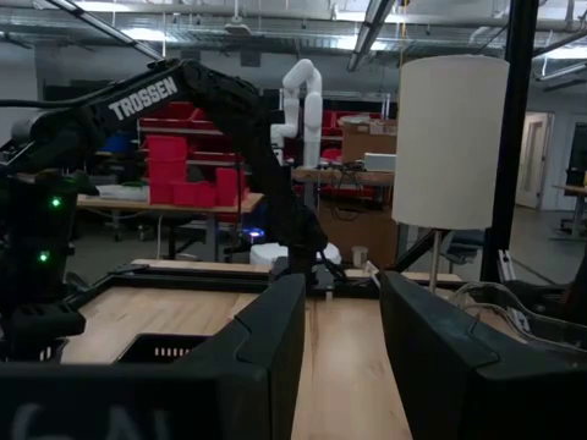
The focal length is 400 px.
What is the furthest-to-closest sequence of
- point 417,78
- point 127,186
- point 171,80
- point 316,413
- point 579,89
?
point 579,89
point 127,186
point 417,78
point 171,80
point 316,413

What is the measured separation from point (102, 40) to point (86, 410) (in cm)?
585.4

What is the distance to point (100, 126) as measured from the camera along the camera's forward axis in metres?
0.43

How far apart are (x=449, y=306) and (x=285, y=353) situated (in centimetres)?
3.5

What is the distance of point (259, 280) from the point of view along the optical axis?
30.92 inches

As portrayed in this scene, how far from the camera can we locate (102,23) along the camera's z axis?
4591 mm

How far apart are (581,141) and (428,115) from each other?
551.8cm

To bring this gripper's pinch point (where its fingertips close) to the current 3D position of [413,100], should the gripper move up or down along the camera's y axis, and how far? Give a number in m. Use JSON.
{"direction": "up", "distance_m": 0.194}

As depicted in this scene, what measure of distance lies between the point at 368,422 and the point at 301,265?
36.6 centimetres

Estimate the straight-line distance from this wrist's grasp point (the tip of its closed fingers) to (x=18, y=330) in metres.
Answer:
0.39

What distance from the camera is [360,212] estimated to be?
2.37 metres

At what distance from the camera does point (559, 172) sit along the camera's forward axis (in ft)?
15.88

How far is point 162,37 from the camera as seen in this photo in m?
4.82

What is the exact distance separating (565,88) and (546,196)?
53.93 inches

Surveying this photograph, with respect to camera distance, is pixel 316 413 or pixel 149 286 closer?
pixel 316 413

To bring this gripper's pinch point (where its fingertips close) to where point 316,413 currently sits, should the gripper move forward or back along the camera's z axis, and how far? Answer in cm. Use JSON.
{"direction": "forward", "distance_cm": 30.2}

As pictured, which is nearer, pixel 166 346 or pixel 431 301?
pixel 431 301

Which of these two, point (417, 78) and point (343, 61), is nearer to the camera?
point (417, 78)

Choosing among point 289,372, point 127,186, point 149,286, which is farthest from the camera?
point 127,186

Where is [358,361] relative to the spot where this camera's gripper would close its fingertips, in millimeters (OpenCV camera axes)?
(71, 167, 408)

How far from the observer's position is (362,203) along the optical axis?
255.3cm

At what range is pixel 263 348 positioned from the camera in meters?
0.06

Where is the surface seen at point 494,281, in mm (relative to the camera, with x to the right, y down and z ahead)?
(358, 110, 683)

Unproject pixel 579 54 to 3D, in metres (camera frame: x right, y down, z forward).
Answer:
(3.402, -1.976, 4.515)

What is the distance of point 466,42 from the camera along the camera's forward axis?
4.62 m

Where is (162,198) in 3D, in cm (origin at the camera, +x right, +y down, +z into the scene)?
(-67.9, -11.0, 208.9)

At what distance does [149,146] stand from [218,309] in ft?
5.31
